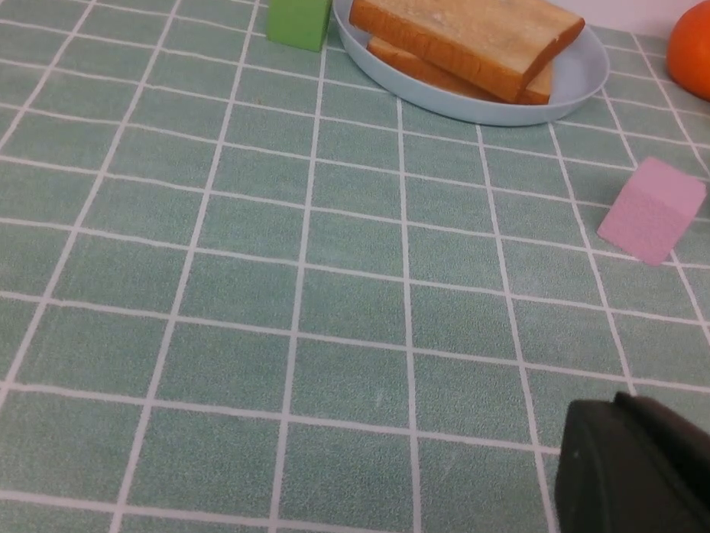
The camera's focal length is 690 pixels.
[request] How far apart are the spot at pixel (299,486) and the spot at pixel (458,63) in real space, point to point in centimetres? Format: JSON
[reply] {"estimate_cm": 28}
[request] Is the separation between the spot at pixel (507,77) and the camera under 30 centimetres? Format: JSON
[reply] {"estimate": false}
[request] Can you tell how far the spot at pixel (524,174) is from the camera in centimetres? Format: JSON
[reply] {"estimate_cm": 40}
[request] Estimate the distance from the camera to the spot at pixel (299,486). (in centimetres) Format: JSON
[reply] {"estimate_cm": 23}
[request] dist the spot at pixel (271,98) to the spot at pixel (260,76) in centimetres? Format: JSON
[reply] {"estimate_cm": 2}
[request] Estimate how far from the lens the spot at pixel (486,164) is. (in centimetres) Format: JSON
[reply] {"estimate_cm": 40}
